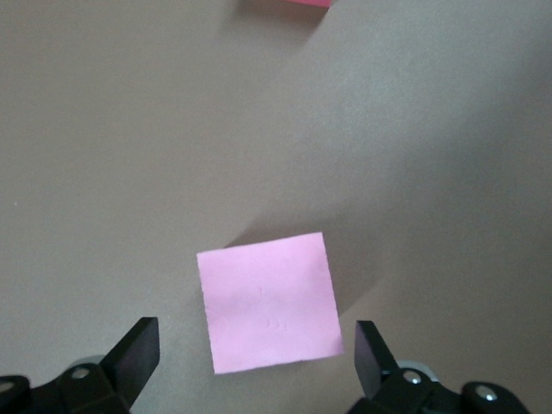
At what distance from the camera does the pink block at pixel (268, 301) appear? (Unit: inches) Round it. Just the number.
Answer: 6
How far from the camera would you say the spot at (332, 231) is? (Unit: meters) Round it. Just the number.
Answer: 0.23
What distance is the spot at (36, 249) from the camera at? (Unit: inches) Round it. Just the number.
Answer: 9
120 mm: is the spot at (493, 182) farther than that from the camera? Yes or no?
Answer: yes
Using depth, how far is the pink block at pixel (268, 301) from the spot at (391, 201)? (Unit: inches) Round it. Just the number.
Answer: 5
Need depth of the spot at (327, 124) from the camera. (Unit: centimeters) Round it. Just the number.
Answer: 23
